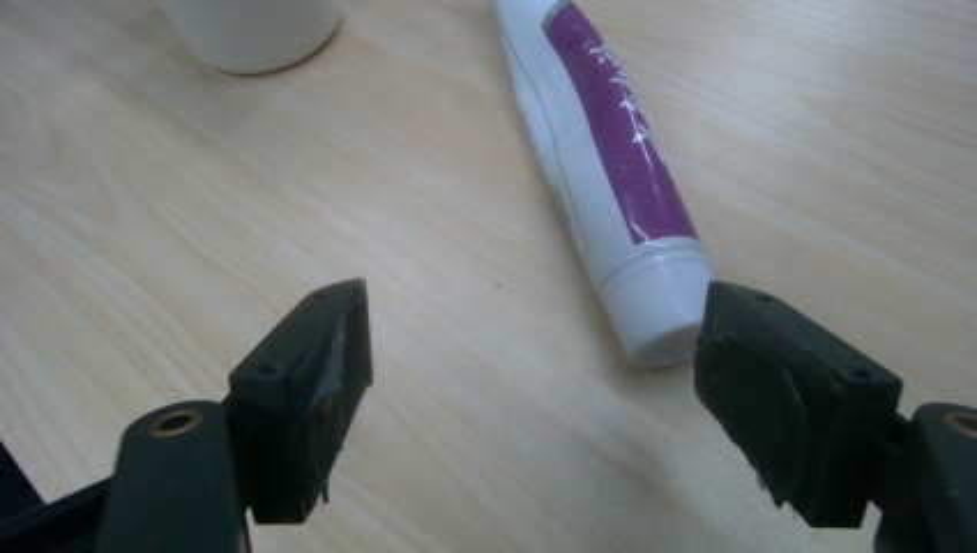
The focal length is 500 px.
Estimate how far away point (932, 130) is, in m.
0.172
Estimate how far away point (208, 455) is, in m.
0.057
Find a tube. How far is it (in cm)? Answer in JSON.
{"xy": [604, 171], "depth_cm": 13.4}
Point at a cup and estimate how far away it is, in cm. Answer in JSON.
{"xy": [250, 38], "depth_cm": 20.3}
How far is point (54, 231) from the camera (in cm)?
18.1
